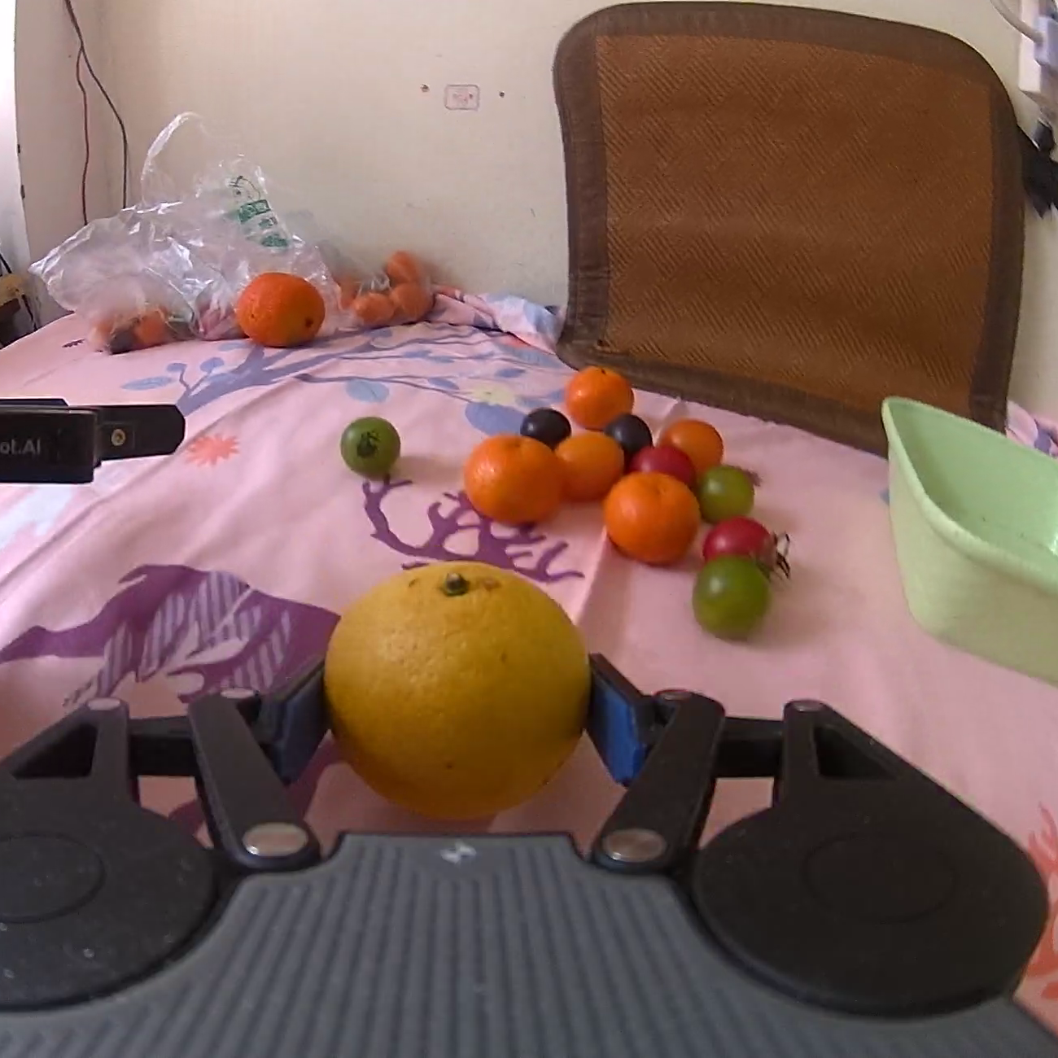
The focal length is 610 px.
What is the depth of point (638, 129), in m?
0.388
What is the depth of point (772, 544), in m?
0.208
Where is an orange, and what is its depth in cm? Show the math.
Position in the image: (651, 512)
Opposite edges: (607, 494), (693, 537)
Size in pixels = √((693 − 607)² + (537 − 494)²) = 96 px
Actual size ≈ 3.8 cm
Depth = focal length × actual size / size in pixels = 610 × 3.8 / 96 = 24.1 cm
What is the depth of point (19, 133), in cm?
51.7
